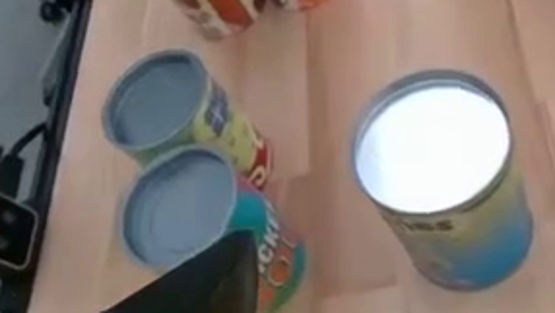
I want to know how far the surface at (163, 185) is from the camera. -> From the viewpoint of this photo, the surface at (163, 185) is 31.6 centimetres away.
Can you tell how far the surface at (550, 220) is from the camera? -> Seen from the camera, the surface at (550, 220) lies at a depth of 30.6 centimetres.
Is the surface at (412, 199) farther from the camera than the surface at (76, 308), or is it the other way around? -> Between the surface at (412, 199) and the surface at (76, 308), the object deeper in the scene is the surface at (76, 308).
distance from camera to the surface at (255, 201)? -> The surface at (255, 201) sits 30.8 centimetres from the camera.
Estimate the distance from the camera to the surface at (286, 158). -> Seen from the camera, the surface at (286, 158) lies at a depth of 39.4 centimetres.
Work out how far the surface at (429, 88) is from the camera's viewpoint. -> The camera sees the surface at (429, 88) at a depth of 26.6 centimetres.
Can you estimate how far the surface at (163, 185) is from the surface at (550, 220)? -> Measured point to point, the surface at (550, 220) and the surface at (163, 185) are 19.3 centimetres apart.
